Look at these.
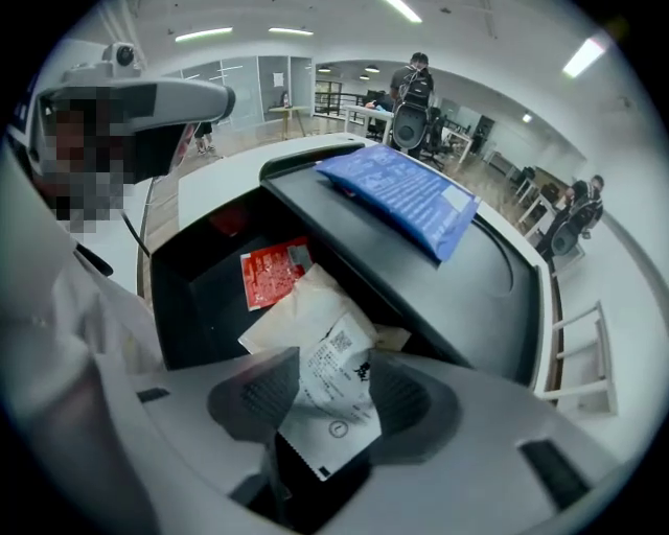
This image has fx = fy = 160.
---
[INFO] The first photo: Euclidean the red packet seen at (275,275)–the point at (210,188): 0.264 m
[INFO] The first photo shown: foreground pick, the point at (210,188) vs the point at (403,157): the point at (403,157)
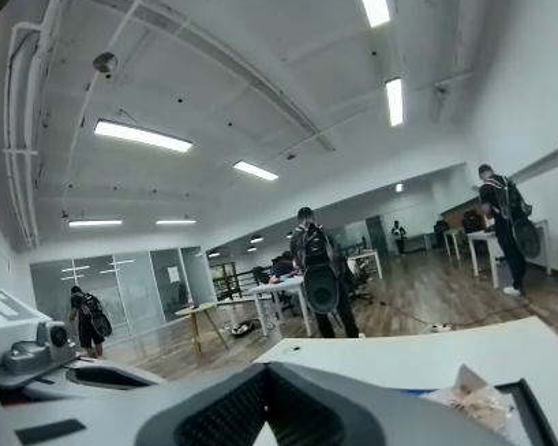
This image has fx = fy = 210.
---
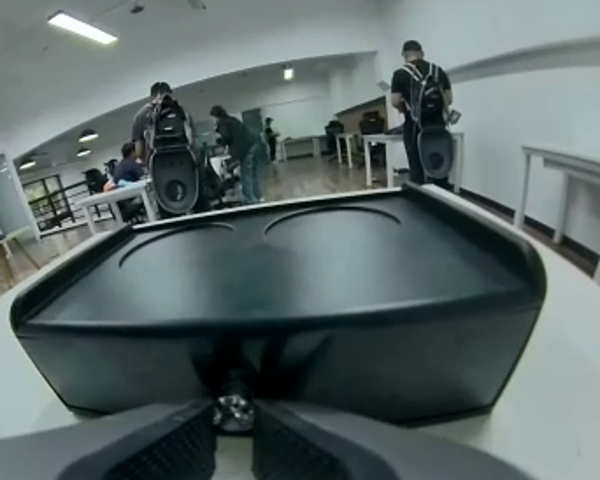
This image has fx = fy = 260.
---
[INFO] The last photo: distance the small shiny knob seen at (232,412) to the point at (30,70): 5.858 m
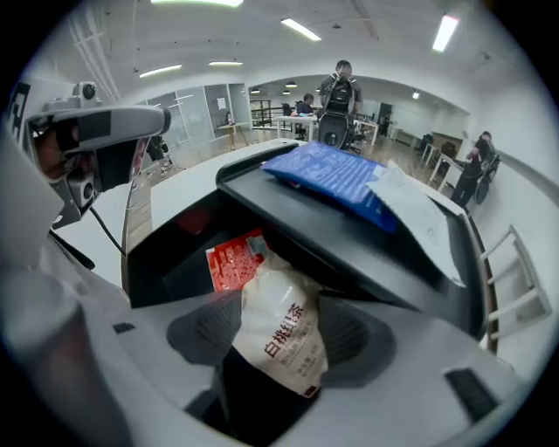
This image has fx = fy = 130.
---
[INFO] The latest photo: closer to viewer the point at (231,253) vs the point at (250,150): the point at (231,253)
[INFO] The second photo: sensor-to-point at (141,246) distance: 4.618 m
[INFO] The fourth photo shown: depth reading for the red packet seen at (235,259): 0.131 m
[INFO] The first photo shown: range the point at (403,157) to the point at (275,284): 0.179 m
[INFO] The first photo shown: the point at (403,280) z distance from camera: 0.076 m
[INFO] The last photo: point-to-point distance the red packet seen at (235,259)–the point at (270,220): 0.070 m
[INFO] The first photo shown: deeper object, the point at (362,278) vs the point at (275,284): the point at (275,284)
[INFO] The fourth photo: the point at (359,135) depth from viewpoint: 2.461 m
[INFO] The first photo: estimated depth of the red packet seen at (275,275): 0.138 m
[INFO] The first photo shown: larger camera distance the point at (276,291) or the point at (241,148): the point at (241,148)
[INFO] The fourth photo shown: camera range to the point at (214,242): 0.149 m
